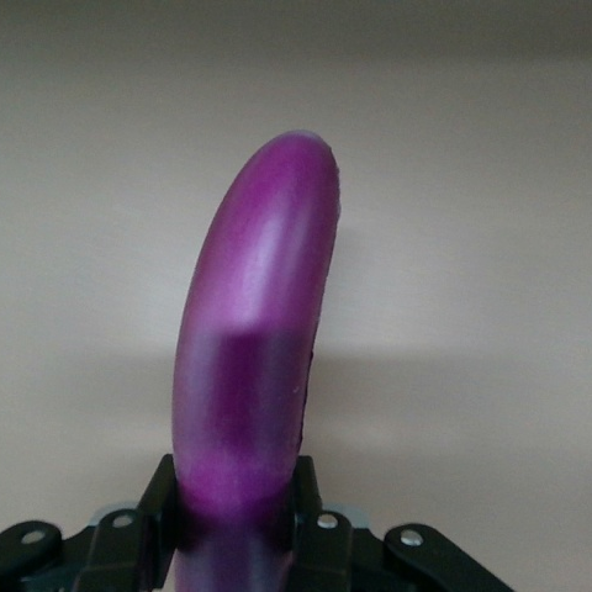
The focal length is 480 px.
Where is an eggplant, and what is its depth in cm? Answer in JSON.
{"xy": [258, 283], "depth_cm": 11.8}
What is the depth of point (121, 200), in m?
0.248
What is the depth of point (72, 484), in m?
0.237
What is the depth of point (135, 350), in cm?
24.1
